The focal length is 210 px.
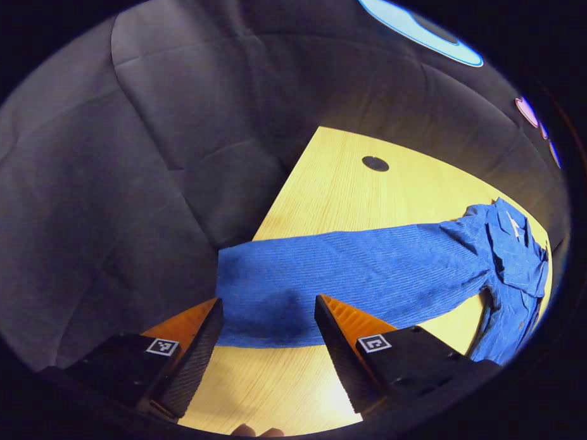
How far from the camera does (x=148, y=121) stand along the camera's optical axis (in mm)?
256

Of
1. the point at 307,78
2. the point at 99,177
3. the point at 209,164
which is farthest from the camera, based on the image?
the point at 209,164

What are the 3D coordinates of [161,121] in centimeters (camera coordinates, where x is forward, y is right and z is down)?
(27.7, -23.6, -21.5)

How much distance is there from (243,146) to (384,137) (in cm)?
33.0

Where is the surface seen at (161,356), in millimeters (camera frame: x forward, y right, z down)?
(49, -50, 62)

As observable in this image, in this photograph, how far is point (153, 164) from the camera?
0.31 metres

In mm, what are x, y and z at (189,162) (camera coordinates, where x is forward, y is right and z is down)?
(377, -219, -145)

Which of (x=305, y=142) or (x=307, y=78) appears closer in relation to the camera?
(x=307, y=78)

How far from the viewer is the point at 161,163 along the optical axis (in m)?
0.33

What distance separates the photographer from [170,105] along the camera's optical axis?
0.884ft

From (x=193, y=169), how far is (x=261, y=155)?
0.18 m

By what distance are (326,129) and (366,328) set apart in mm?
435

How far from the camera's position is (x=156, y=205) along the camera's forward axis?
13.74 inches

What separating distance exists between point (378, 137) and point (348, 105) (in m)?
0.11

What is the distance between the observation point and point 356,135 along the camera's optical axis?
40.6cm

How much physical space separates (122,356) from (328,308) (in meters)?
0.12

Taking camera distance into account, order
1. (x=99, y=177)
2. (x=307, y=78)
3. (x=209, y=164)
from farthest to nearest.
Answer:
(x=209, y=164) → (x=307, y=78) → (x=99, y=177)

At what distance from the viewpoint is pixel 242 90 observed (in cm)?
33.3

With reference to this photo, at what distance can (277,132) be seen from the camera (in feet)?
1.44

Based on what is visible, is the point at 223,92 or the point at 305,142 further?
the point at 305,142

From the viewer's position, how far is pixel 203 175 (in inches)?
16.66

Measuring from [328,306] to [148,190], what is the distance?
38.8 centimetres

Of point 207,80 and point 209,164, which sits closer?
point 207,80
